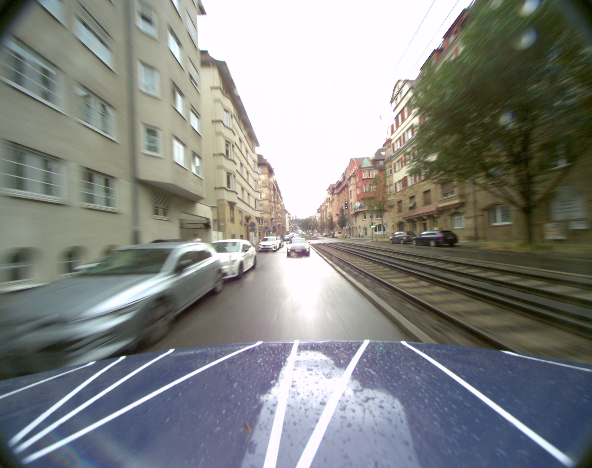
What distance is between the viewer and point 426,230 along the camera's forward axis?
2704 cm

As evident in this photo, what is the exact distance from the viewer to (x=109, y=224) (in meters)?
7.45

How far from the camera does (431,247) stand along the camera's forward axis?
18.5 m

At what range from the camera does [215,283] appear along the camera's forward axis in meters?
5.54

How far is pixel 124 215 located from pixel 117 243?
116cm

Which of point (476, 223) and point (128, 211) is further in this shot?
point (476, 223)

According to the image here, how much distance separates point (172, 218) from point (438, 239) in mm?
19815

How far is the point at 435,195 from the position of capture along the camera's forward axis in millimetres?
24262

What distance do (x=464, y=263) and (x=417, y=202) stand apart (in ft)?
69.3

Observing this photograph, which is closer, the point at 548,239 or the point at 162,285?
the point at 162,285

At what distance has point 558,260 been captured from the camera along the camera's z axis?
9.35 meters

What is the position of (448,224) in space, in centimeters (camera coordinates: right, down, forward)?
(1641, -133, 2247)

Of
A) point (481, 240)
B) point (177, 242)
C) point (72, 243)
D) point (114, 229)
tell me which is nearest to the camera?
point (72, 243)

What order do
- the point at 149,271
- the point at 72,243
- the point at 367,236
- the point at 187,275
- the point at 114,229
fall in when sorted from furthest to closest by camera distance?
the point at 367,236 > the point at 114,229 > the point at 72,243 > the point at 149,271 > the point at 187,275

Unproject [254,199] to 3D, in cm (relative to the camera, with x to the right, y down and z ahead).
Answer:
(-690, -599, 3389)

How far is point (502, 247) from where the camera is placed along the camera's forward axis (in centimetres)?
1252

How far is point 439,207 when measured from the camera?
2296 centimetres

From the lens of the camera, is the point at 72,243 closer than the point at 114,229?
Yes

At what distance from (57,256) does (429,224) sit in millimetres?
30188

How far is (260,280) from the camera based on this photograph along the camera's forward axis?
25.5 ft

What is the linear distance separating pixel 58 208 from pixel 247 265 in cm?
575

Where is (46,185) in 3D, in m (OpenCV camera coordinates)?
(-7.05, -1.42, 5.84)

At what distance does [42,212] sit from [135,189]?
355cm
